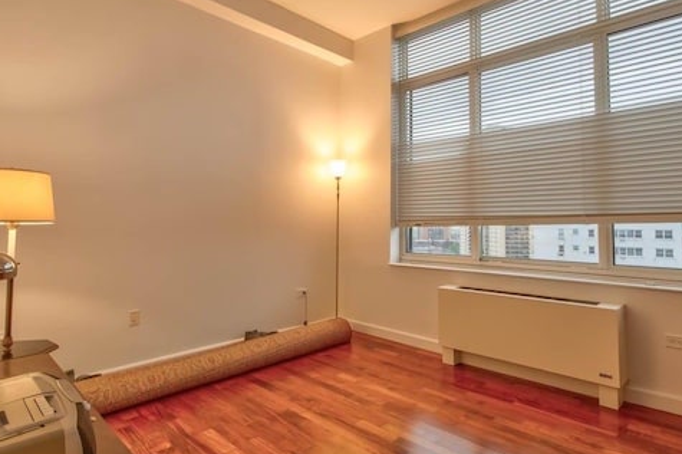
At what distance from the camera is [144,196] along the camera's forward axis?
3.25 metres

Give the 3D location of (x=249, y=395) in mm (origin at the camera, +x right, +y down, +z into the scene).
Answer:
(-624, 1157, 2991)

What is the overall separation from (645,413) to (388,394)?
1.63 m

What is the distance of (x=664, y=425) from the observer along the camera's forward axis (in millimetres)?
2397

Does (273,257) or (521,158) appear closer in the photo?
(521,158)

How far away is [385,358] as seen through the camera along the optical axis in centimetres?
369

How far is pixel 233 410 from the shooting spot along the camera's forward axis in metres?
2.78

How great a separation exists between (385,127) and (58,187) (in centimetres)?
280

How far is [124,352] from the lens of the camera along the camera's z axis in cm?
320

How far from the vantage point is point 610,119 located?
2795mm

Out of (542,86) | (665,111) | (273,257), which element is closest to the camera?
(665,111)

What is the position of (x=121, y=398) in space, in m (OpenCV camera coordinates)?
(-1.36, 1.06, 2.75)

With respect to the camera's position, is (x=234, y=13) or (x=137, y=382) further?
(x=234, y=13)

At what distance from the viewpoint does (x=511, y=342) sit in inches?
121

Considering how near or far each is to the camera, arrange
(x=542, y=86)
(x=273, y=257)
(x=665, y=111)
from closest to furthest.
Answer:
(x=665, y=111), (x=542, y=86), (x=273, y=257)

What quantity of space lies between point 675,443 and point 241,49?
4224mm

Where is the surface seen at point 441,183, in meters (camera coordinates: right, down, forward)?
(0.97, -0.43, 3.88)

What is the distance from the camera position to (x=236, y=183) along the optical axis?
3.78 m

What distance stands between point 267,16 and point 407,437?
139 inches

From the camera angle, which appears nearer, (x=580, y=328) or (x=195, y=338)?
(x=580, y=328)

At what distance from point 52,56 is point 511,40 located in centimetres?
345

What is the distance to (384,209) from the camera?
4.22m

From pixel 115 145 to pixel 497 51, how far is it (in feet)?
10.4
